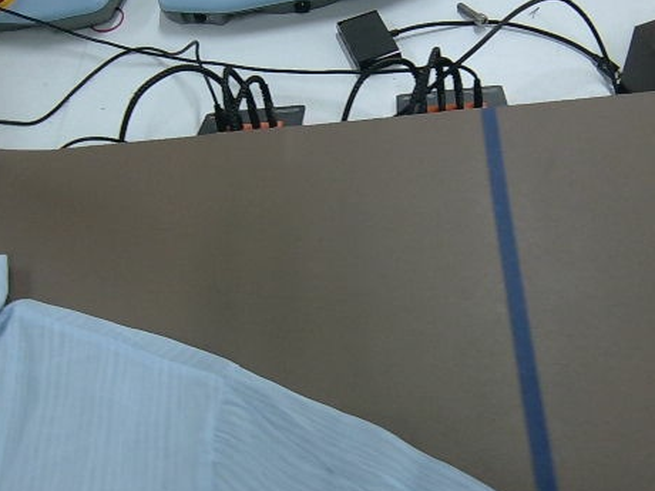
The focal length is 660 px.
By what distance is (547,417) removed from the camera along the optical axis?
1.149 ft

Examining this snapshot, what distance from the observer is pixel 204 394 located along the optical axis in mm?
384

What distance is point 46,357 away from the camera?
41.3 centimetres

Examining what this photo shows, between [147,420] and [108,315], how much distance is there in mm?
82

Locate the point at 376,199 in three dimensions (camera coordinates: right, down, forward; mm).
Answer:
(34, -31, 456)

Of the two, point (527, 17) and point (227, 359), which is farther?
point (527, 17)

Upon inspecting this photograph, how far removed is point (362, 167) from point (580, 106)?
0.552ft

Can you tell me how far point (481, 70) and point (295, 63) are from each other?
19.6 centimetres

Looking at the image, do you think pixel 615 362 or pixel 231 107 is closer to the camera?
pixel 615 362

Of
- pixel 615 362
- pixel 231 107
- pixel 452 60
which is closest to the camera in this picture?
pixel 615 362

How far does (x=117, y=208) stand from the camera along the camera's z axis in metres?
0.48

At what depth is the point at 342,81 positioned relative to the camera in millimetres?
686

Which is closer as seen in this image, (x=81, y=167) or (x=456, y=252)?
(x=456, y=252)

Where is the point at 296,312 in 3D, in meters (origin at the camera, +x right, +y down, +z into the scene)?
(-0.019, 0.042, 0.410)

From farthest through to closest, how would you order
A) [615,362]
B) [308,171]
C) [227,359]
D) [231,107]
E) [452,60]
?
[452,60]
[231,107]
[308,171]
[227,359]
[615,362]

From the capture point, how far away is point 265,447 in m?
0.36

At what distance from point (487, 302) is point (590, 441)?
0.324ft

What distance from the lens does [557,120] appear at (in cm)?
47.8

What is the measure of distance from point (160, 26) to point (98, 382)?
0.51 meters

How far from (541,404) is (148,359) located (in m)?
0.23

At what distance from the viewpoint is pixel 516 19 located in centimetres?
71.0

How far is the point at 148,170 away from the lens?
0.50 metres

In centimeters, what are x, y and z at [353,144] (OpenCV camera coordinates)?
(2.0, -7.5, 48.9)
